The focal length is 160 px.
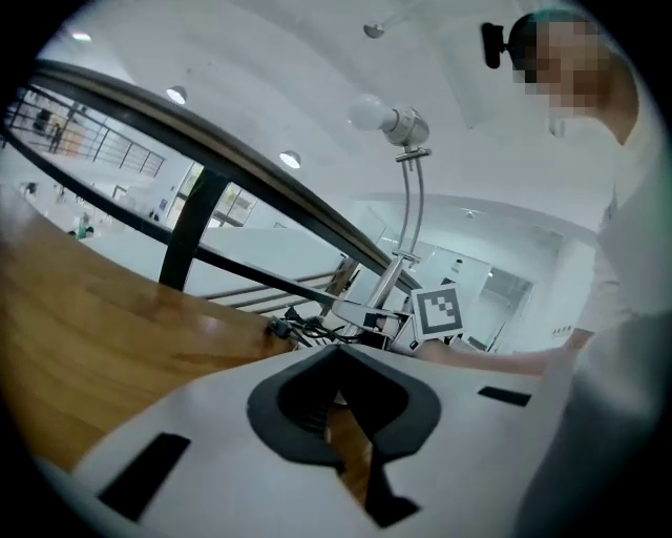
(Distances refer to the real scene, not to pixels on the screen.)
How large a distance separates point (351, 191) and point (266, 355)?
11.557 feet

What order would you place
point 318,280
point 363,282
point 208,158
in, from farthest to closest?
1. point 363,282
2. point 318,280
3. point 208,158

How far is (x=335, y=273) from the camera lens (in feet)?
7.84

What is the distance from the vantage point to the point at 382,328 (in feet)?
0.73

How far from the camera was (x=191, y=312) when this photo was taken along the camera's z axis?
0.19m

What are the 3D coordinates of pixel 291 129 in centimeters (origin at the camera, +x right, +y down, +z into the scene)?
(-115.7, -364.9, 320.5)

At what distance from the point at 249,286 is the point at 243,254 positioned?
1.247ft

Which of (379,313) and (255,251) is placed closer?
(379,313)

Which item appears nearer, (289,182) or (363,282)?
(289,182)

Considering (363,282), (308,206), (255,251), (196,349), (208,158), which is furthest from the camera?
(363,282)

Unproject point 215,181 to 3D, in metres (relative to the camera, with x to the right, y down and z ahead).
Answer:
(-0.232, -0.173, 0.238)

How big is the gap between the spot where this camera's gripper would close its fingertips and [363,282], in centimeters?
416.5

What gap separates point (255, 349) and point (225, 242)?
1670mm

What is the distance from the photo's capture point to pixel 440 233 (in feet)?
10.68

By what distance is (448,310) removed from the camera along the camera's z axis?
18.9 centimetres

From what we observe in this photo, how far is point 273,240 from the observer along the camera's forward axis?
1.76 metres

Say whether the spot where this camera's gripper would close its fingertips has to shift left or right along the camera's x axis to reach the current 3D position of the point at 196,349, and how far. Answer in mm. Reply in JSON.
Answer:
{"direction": "left", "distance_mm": 183}

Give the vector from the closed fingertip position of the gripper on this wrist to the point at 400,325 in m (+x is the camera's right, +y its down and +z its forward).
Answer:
(0.087, 0.027, 0.109)

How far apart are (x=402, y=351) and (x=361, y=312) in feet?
0.27

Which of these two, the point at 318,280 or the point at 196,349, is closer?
the point at 196,349

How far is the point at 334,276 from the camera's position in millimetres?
2411

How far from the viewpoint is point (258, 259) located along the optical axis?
1715 mm

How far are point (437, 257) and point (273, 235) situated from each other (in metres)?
3.43

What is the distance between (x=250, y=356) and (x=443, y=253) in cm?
402.3

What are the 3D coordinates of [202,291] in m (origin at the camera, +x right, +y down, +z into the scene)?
(-1.415, 0.216, 1.375)

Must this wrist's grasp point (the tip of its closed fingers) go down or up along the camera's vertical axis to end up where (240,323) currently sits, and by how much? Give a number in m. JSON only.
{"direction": "down", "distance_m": 0.039}

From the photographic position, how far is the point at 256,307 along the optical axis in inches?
74.45
